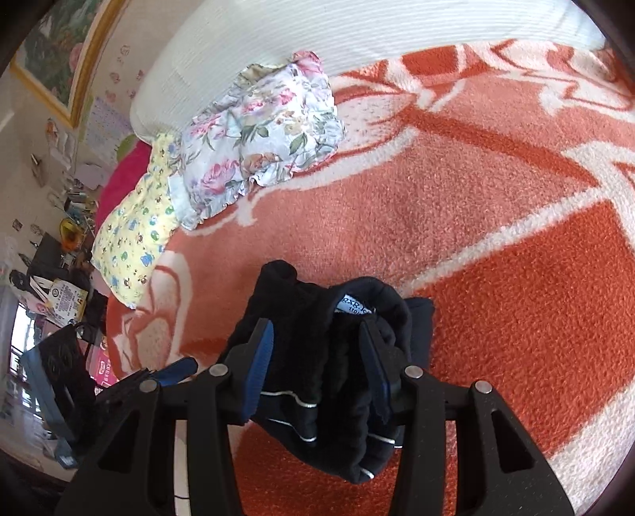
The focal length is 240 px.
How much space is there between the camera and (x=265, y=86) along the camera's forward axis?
40.1 cm

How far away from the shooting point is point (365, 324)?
0.109m

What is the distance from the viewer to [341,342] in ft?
0.444

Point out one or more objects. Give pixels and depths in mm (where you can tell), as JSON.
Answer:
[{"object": "pants", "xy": [310, 341]}, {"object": "yellow printed pillow", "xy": [134, 234], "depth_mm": 512}, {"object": "white label", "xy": [353, 307], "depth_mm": 145}]

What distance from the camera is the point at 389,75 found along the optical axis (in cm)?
35.9

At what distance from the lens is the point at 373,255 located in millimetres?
253

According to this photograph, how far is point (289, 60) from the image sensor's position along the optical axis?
0.376 meters

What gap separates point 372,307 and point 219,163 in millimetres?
469

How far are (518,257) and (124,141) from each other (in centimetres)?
153.1

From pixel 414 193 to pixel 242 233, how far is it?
287 mm

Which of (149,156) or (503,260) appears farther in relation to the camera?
(149,156)

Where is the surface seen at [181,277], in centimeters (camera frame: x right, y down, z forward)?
(-30.0, 3.5, 49.0)

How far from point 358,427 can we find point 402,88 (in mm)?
534

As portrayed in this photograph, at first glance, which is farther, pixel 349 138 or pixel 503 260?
pixel 349 138

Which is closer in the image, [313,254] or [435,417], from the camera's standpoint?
[435,417]

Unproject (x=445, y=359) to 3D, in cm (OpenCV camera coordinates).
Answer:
(9.7, 7.3, 15.3)

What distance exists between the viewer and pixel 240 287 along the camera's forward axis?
350mm

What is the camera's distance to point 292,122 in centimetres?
38.4
